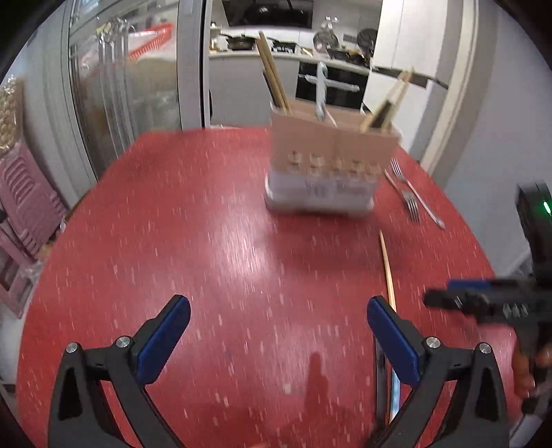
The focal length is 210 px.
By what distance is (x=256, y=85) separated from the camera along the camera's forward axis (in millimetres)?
1566

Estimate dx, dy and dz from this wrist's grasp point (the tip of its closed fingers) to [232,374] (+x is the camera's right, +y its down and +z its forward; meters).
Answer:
(-0.038, 0.081, 0.017)

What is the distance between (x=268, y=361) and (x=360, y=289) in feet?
0.40

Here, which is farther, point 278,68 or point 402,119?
point 278,68

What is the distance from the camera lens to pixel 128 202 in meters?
0.28

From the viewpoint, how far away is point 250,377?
14.7 centimetres

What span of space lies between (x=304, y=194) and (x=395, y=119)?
0.68 metres

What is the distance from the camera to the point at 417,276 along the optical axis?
22.9 cm

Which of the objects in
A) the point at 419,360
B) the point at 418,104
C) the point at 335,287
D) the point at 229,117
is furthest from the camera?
the point at 229,117

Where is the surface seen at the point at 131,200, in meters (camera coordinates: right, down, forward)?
(-0.234, -0.056, 0.279)

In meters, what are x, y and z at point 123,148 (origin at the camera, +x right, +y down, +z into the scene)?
(-0.589, -0.330, 0.605)

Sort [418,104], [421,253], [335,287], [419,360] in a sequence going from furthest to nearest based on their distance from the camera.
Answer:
1. [418,104]
2. [421,253]
3. [335,287]
4. [419,360]

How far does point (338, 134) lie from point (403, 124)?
59.9 centimetres

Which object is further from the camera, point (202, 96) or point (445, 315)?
point (202, 96)

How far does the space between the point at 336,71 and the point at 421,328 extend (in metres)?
1.92

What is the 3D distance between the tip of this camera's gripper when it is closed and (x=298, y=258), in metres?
0.11

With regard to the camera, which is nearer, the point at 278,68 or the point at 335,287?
the point at 335,287

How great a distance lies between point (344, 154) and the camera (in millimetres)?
217

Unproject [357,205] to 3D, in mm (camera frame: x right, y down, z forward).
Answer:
(111, -41, 280)

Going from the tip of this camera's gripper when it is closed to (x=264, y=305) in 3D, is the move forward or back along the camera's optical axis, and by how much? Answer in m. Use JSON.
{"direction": "forward", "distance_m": 0.063}

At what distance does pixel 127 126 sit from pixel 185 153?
43.2 cm

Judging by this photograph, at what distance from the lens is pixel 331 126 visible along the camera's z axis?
0.620 feet

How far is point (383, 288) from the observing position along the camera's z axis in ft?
0.70

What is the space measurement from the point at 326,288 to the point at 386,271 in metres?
0.08

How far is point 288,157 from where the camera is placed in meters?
0.22

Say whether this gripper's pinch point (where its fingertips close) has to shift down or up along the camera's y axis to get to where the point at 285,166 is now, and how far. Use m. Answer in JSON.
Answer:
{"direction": "up", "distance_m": 0.112}

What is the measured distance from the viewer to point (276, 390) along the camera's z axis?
140 mm
